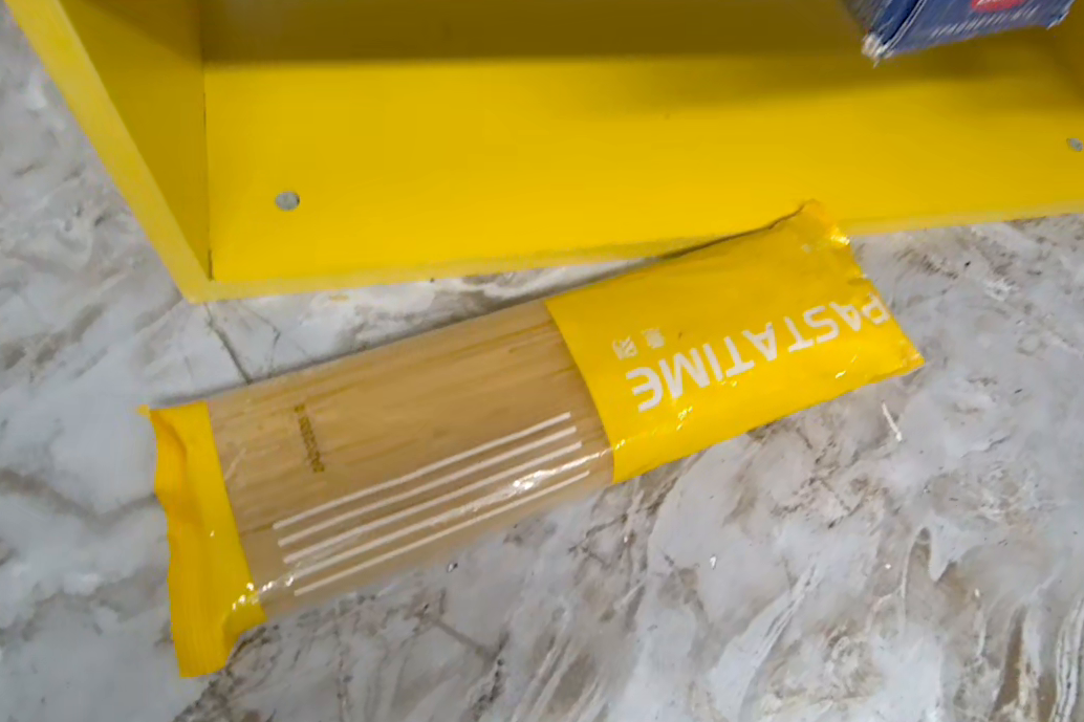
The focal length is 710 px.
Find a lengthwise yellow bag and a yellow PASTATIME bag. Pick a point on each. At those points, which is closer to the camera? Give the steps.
Lengthwise yellow bag: pixel (327, 477), depth ~ 24.4 cm
Yellow PASTATIME bag: pixel (739, 332), depth ~ 28.9 cm
Depths: 24.4 < 28.9
Closer: lengthwise yellow bag
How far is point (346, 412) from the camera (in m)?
0.255
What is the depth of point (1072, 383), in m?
0.349
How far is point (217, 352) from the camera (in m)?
0.284
